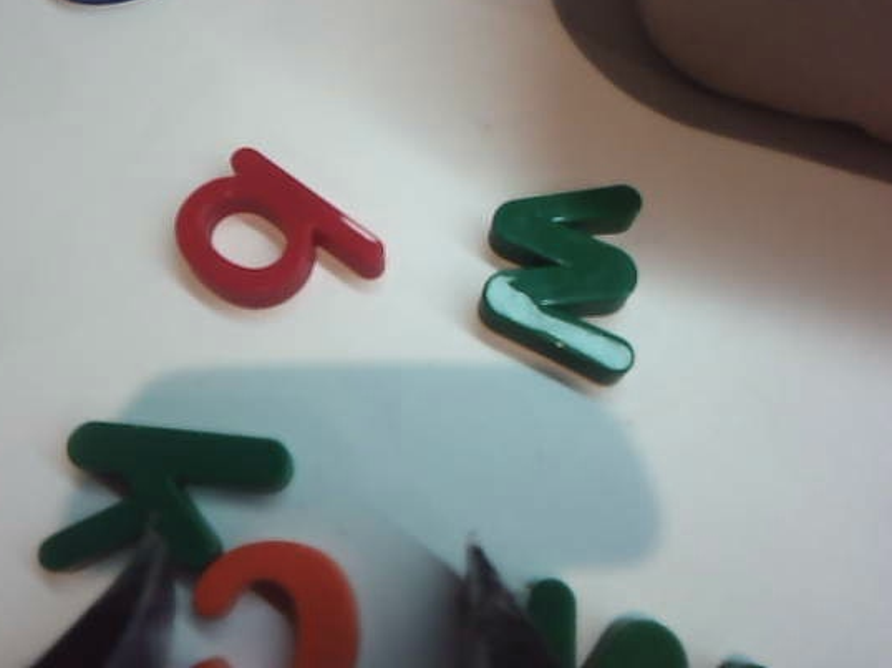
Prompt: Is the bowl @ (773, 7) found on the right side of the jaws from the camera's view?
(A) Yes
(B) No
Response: A

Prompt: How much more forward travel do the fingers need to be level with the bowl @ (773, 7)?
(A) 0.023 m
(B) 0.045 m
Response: B

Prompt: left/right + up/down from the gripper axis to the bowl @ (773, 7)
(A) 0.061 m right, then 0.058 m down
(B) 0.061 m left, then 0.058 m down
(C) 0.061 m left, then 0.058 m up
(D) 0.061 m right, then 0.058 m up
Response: D

